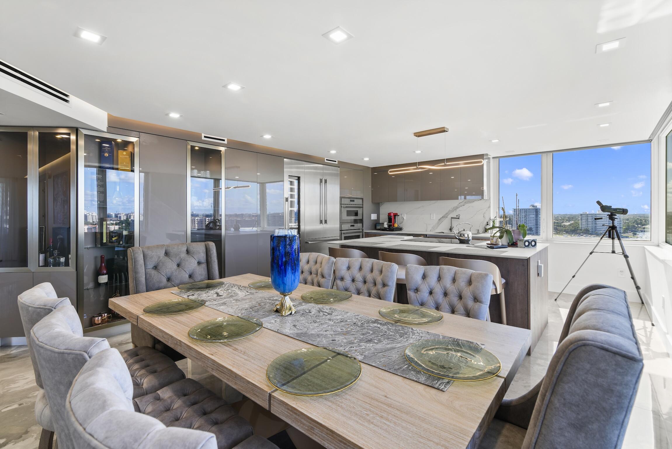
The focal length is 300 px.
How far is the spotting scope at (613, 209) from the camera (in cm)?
405.3
